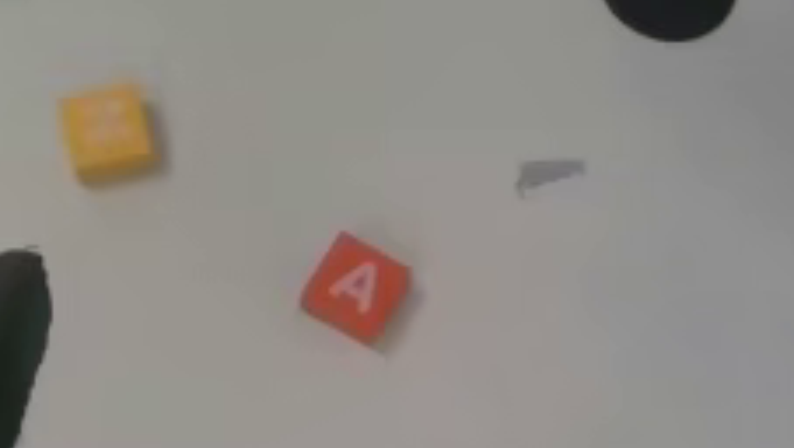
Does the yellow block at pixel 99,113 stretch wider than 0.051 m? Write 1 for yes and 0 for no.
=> 0
